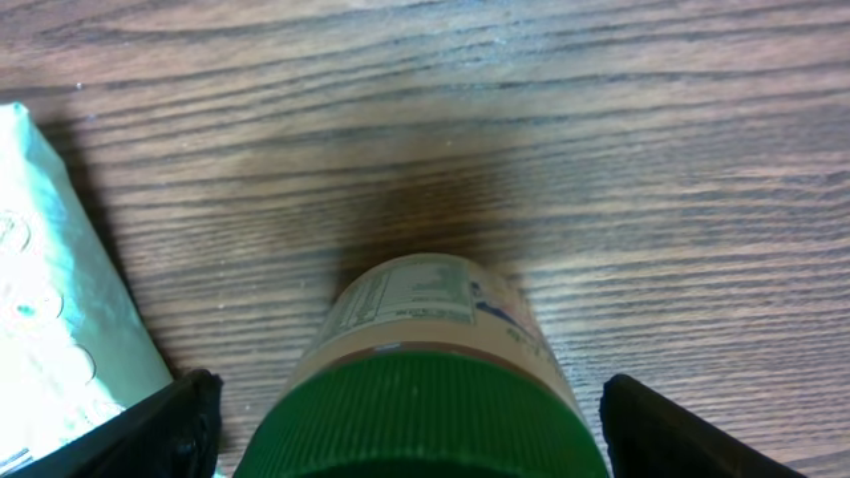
[request] Distance of the pale green packet at (81,360) from the gripper fingertips? [millimetres]
[reply] about 94 mm
[request] What's the depth to the green ribbed lid at (412,413)? [millimetres]
[reply] about 60 mm
